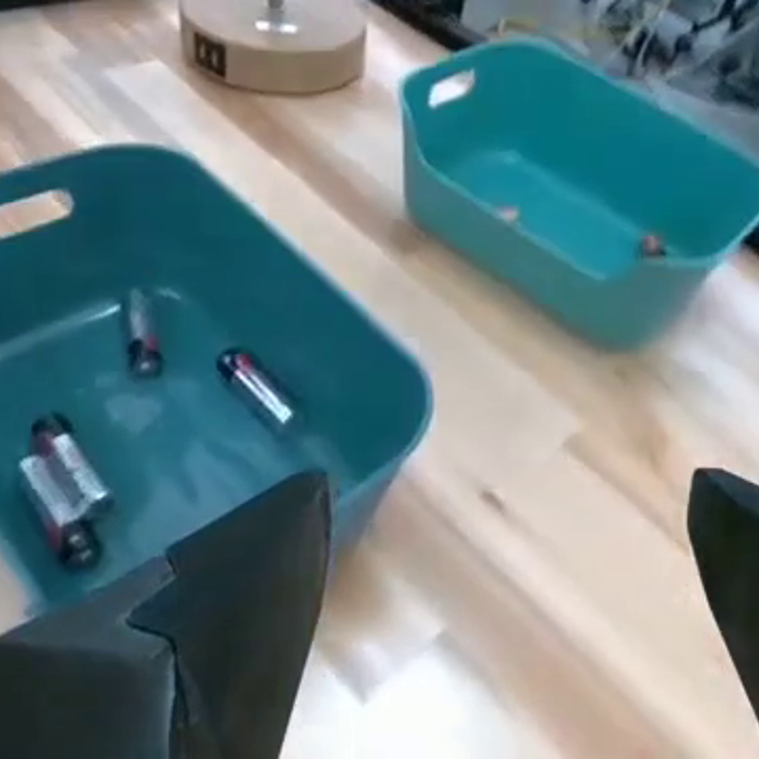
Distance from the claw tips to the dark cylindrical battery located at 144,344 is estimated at 25.8 cm.
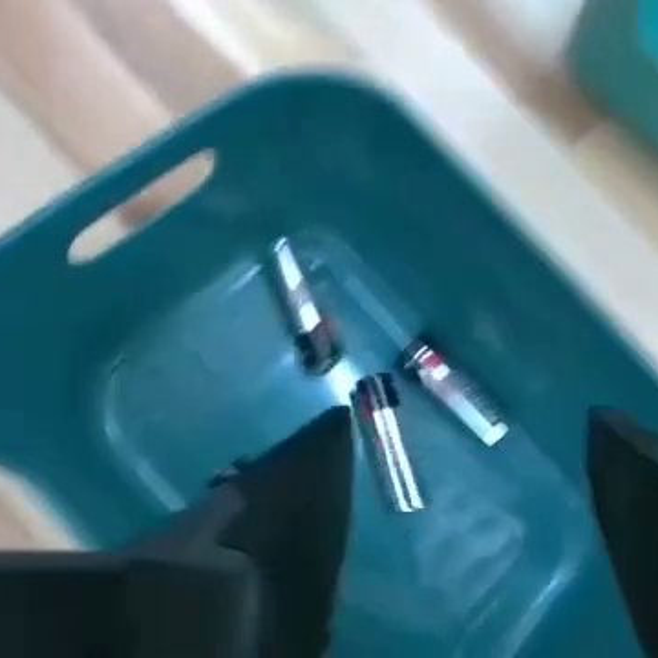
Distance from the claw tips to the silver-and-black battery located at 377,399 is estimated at 11.7 cm.
